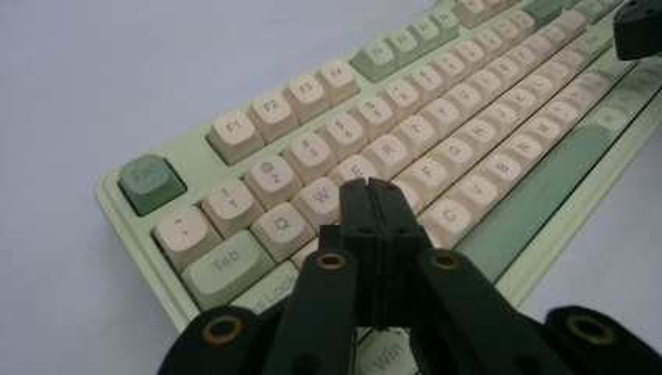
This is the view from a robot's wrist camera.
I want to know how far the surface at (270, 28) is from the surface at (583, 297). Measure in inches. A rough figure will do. 10 inches
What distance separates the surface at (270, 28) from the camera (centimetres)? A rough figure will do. 25 centimetres
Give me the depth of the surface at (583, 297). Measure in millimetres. 146 millimetres
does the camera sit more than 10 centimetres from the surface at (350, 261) no
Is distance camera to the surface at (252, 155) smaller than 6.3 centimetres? no
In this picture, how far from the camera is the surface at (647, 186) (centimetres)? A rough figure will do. 18 centimetres
